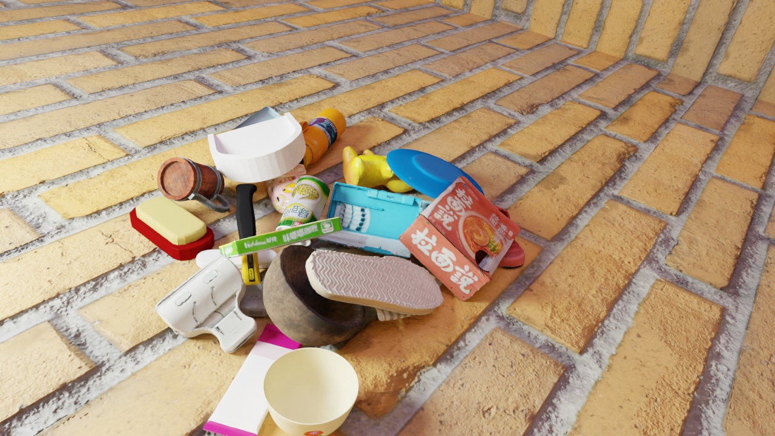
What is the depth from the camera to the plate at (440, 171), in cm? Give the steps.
Edge pixels: (394, 149), (482, 194)
Physical span across the view ≈ 20.6 cm
Span in the image = √((482 − 394)² + (194 − 149)²) = 99 px
Focal length ≈ 560 px
Distance from the camera = focal length × physical span ÷ span in the image = 560 × 20.6 ÷ 99 = 116.5 cm
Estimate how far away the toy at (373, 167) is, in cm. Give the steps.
Edge pixels: (343, 175), (412, 188)
Physical span across the view ≈ 15.4 cm
Span in the image = √((412 − 343)² + (188 − 175)²) = 70 px
Distance from the camera = focal length × physical span ÷ span in the image = 560 × 15.4 ÷ 70 = 123.2 cm
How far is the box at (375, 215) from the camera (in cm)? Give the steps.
Edge pixels: (333, 184), (428, 205)
Physical span across the view ≈ 18.4 cm
Span in the image = √((428 − 333)² + (205 − 184)²) = 97 px
Distance from the camera = focal length × physical span ÷ span in the image = 560 × 18.4 ÷ 97 = 106.2 cm
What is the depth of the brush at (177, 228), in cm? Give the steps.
Edge pixels: (141, 203), (204, 250)
Physical span across the view ≈ 14.2 cm
Span in the image = √((204 − 141)² + (250 − 203)²) = 79 px
Distance from the camera = focal length × physical span ÷ span in the image = 560 × 14.2 ÷ 79 = 100.7 cm
